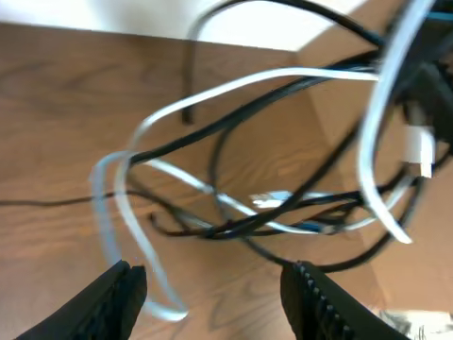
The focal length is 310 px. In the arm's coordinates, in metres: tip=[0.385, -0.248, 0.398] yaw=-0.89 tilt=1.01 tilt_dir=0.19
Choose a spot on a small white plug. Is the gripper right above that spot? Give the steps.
Small white plug: at (421, 150)
Going straight down, the gripper lands at: (25, 287)
Offset right in the image ~ 0.086 m
Offset up in the image ~ 0.055 m
Image right, in the arm's axes = (cos(yaw), sin(yaw)) = (cos(-0.89), sin(-0.89)) = (0.629, -0.777)
Image up, in the arm's axes = (-sin(yaw), cos(yaw)) = (0.777, 0.629)
Move = offset right * image right + offset up * image up = 0.086 * (0.629, -0.777) + 0.055 * (0.777, 0.629) = (0.097, -0.032) m
Goal = tip + move = (0.385, -0.248) + (0.097, -0.032) = (0.482, -0.280) m
Distance to move = sqrt(0.097**2 + (-0.032)**2) = 0.102 m
Lined up (within 0.02 m)? 0.102 >= 0.02, so no
